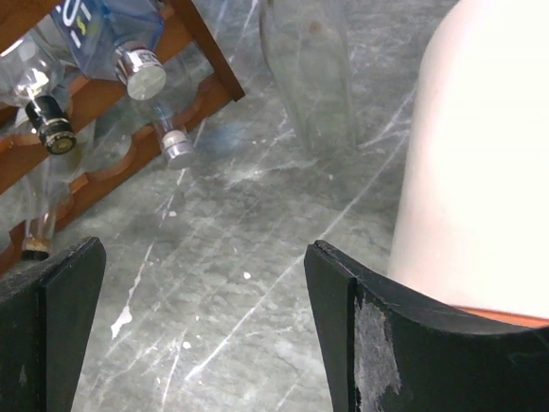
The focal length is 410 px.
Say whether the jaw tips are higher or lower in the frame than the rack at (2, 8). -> lower
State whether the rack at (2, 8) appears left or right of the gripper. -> left
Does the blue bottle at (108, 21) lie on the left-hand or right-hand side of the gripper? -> left
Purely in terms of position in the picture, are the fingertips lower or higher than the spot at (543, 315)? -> higher
